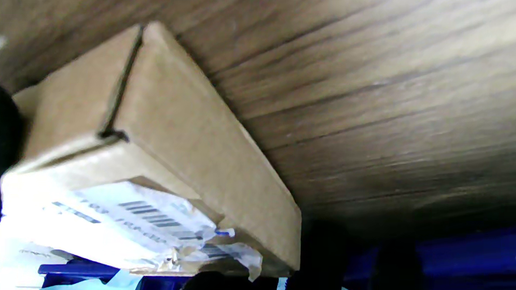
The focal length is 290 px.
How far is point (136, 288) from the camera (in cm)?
23.5
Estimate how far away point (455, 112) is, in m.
0.08
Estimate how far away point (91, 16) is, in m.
0.07
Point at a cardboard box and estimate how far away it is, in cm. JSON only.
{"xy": [135, 123], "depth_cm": 5.3}
